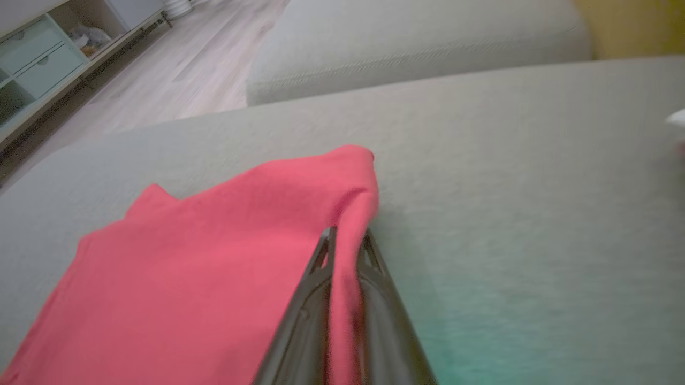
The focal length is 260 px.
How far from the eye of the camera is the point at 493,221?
142 mm

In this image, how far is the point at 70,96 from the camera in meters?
1.85

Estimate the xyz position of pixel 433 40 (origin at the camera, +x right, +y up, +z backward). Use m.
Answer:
(0.125, 0.240, -0.360)

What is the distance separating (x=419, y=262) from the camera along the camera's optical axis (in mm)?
138

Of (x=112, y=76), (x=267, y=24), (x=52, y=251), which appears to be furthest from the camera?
(x=112, y=76)

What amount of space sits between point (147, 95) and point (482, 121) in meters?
1.85

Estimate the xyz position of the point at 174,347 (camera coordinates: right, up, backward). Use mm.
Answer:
(-82, -65, -125)

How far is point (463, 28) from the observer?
0.35 metres

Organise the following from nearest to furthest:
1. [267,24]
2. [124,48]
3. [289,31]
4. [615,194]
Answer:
[615,194], [289,31], [267,24], [124,48]

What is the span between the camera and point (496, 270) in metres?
0.13

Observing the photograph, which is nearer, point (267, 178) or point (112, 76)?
point (267, 178)

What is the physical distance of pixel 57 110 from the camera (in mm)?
1765

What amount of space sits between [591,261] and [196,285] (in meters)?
0.20

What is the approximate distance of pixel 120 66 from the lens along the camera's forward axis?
1997 millimetres

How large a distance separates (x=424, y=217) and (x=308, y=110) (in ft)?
0.58

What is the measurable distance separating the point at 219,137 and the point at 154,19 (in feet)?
9.66

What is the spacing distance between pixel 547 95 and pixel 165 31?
3169mm

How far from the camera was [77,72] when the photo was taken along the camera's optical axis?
1600 mm

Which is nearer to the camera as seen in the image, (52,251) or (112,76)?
(52,251)

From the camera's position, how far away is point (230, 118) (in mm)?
301

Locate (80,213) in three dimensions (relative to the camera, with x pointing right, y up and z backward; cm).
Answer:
(-25.6, 0.0, -24.9)

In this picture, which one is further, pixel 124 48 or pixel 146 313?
pixel 124 48

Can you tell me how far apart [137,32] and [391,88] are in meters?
3.09
